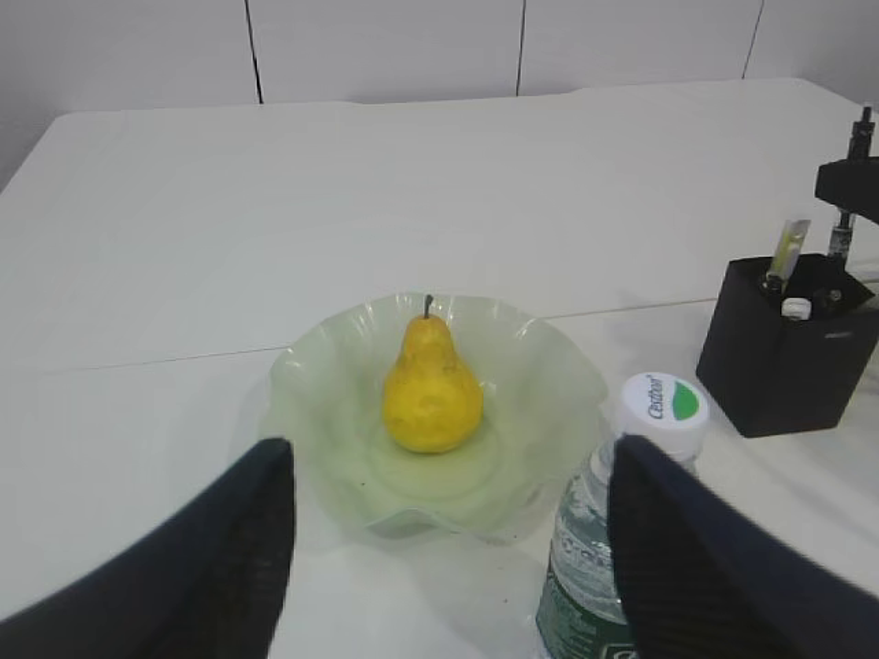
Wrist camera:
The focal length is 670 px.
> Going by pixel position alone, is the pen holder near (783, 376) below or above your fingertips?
Above
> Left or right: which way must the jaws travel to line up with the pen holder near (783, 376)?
Right
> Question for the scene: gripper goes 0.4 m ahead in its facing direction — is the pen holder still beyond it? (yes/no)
No
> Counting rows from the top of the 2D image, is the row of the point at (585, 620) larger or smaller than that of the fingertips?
Larger
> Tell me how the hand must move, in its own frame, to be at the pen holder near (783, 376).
0.217 m to the right, 0.127 m down and 0.294 m forward
